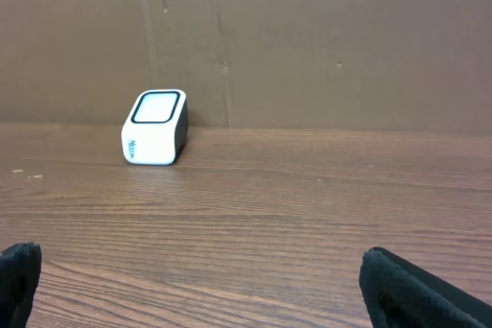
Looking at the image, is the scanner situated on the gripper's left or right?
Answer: left
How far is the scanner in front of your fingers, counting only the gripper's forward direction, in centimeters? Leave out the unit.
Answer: 41.9
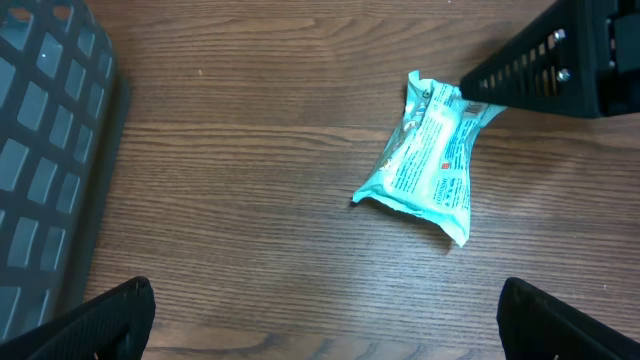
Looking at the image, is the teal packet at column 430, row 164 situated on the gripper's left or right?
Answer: right
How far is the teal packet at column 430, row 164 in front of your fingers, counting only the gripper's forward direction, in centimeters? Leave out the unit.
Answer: 13.6
